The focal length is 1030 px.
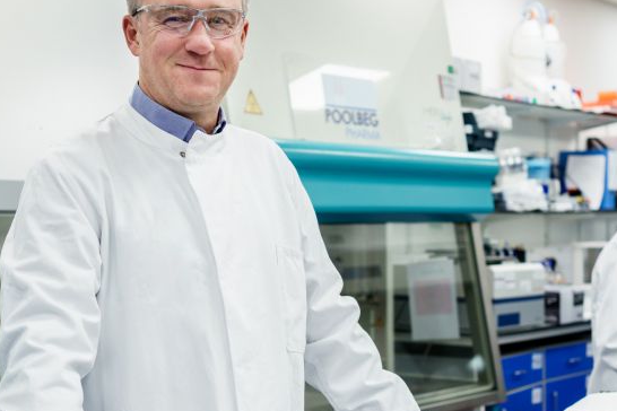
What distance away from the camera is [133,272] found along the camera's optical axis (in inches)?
63.4

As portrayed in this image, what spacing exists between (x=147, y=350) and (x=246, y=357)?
6.3 inches

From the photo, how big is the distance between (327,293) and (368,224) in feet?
4.42

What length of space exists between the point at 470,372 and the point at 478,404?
134 mm

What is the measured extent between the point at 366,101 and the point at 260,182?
55.2 inches

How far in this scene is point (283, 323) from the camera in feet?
5.68

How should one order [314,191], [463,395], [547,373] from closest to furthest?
[314,191]
[463,395]
[547,373]

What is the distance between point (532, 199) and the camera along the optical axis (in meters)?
4.86

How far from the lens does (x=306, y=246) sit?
1858mm

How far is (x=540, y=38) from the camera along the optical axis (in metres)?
5.16

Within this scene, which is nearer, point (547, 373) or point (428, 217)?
point (428, 217)

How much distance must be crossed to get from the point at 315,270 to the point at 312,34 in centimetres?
134

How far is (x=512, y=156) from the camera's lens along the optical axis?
16.0 ft

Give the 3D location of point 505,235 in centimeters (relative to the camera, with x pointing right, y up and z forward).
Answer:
(101, -15, 524)

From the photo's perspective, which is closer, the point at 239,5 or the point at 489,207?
the point at 239,5

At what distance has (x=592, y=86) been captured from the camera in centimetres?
589

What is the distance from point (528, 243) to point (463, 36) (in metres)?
1.18

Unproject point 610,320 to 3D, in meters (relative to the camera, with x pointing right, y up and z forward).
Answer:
(0.80, -0.30, 2.69)

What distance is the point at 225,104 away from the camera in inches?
108

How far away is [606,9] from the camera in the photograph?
6076mm

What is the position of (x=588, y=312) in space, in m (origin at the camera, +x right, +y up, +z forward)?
(1.29, -0.49, 4.68)

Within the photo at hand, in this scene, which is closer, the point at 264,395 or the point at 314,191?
the point at 264,395

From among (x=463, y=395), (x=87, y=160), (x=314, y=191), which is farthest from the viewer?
(x=463, y=395)
